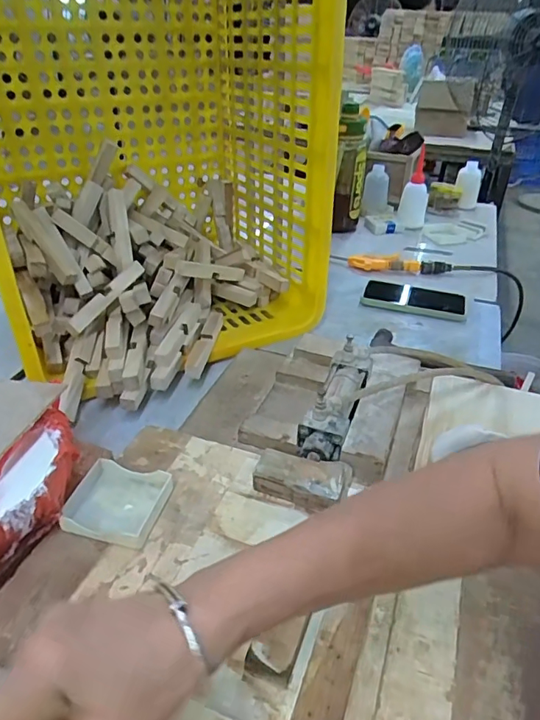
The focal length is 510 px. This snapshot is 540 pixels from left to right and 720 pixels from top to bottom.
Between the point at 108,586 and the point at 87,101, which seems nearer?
the point at 108,586

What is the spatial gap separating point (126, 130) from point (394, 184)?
2.413ft

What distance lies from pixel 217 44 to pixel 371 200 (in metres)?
0.573

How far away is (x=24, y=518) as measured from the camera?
1.244 ft

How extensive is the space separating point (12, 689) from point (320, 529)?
6.07 inches

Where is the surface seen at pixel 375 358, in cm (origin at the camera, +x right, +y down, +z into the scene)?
(12.4, -0.1, 59.8)

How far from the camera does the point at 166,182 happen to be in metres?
0.851

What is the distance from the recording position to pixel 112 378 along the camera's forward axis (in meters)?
0.604

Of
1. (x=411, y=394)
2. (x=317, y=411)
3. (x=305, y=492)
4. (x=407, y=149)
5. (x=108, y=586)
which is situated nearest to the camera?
(x=108, y=586)

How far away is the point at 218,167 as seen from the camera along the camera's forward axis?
0.885m

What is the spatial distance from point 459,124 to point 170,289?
179.5cm

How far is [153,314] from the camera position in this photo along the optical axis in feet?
2.108

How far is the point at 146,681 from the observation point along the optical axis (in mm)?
220

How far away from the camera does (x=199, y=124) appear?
83.9 cm

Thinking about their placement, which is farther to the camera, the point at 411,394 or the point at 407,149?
the point at 407,149

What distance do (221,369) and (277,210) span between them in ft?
0.860

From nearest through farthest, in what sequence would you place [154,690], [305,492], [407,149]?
[154,690] → [305,492] → [407,149]

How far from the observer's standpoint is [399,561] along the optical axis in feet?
0.913

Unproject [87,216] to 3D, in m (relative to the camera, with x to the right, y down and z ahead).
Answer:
(-0.260, -0.205, 0.728)

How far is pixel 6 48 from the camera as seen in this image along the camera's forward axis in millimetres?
664

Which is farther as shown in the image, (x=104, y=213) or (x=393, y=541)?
(x=104, y=213)

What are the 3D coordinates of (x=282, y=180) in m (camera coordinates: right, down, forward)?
(0.019, -0.261, 0.741)

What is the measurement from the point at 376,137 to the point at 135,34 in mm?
691
